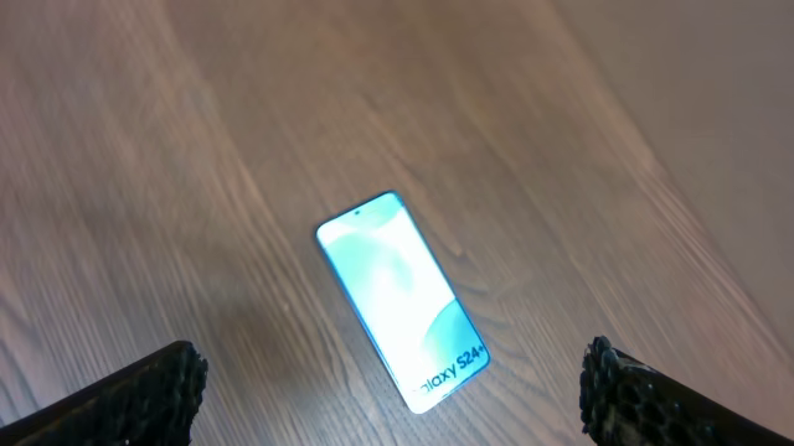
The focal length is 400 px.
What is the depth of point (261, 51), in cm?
34.2
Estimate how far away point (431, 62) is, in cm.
38.6
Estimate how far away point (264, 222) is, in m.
0.31
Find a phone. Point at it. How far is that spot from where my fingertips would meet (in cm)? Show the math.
Where the fingertips would meet: at (394, 366), depth ≈ 9.5 cm
Phone: at (426, 338), depth ≈ 30.7 cm
Forward = object depth - fingertip depth = 30.7 - 9.5 = 21.2 cm
Right of the fingertips ≈ 2.2 cm
Down from the fingertips ≈ 5.4 cm
Straight-line distance = sqrt(forward^2 + right^2 + down^2) = sqrt(21.2^2 + 2.2^2 + 5.4^2) = 22.0 cm
